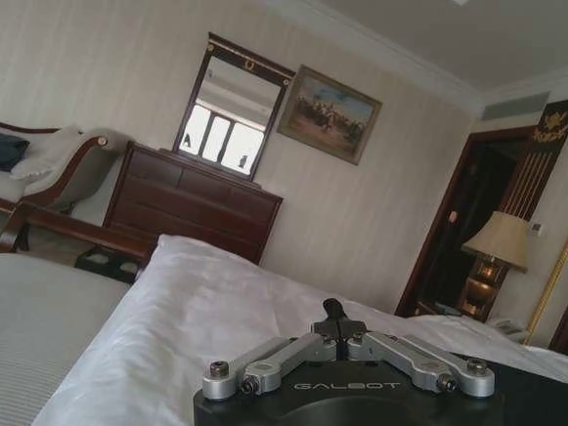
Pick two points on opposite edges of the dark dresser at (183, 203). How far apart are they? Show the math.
Physical span ≈ 114.7 cm
Edges: (117, 182), (270, 231)
Apparent span = √((270 − 117)² + (231 − 182)²) = 161 px
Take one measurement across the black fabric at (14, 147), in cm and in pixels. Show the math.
Physical span ≈ 20.1 cm
Edges: (14, 136), (14, 165)
Apparent span = 165 − 136 = 29 px
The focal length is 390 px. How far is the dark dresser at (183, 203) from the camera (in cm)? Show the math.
Distance = focal length × physical span / apparent span = 390 × 114.7 / 161 = 277.8 cm
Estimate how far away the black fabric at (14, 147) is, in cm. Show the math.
Distance = focal length × physical span / apparent span = 390 × 20.1 / 29 = 270.3 cm
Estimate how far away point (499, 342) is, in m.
1.57
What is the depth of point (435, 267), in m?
3.80
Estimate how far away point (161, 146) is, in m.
3.19
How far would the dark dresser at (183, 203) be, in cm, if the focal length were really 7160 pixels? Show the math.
Distance = focal length × physical span / apparent span = 7160 × 114.7 / 161 = 5100.9 cm
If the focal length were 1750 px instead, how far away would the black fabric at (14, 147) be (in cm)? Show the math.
Distance = focal length × physical span / apparent span = 1750 × 20.1 / 29 = 1212.9 cm
